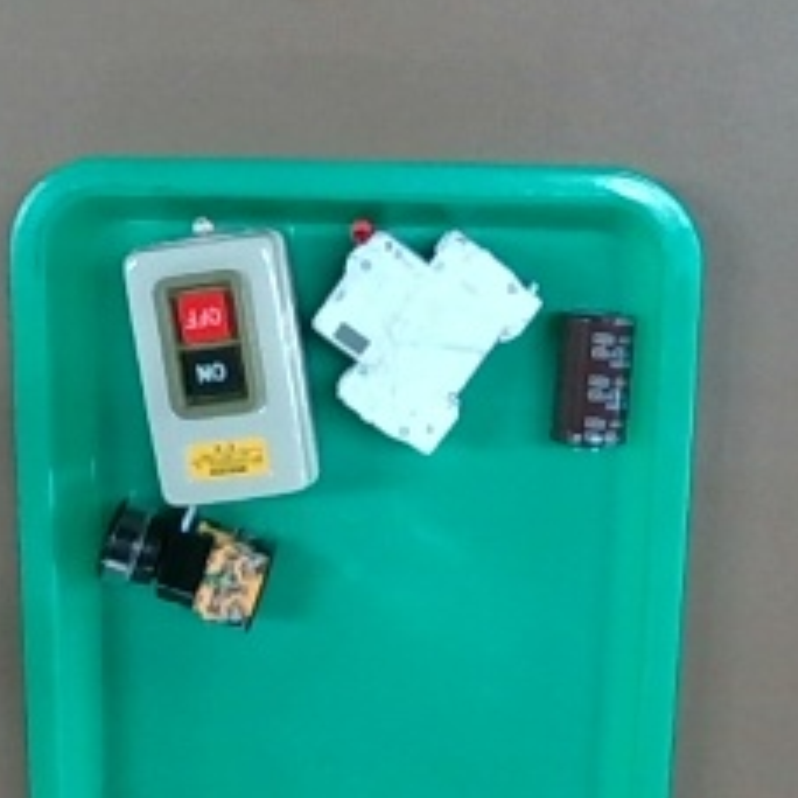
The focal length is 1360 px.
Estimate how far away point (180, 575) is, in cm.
54.0
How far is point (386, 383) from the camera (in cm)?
51.4
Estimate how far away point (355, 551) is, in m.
0.566
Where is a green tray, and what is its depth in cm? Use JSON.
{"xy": [418, 768], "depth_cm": 58.5}
